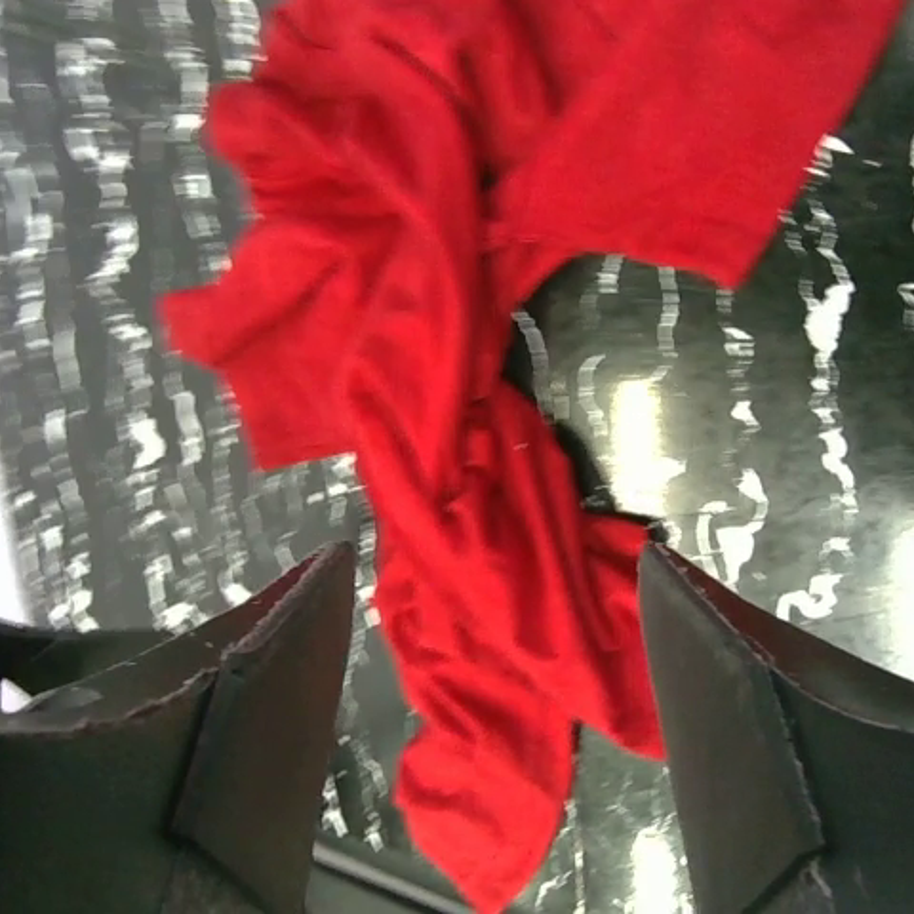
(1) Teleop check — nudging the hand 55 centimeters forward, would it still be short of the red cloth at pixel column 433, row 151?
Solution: No.
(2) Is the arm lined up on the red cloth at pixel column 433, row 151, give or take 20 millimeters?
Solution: No.
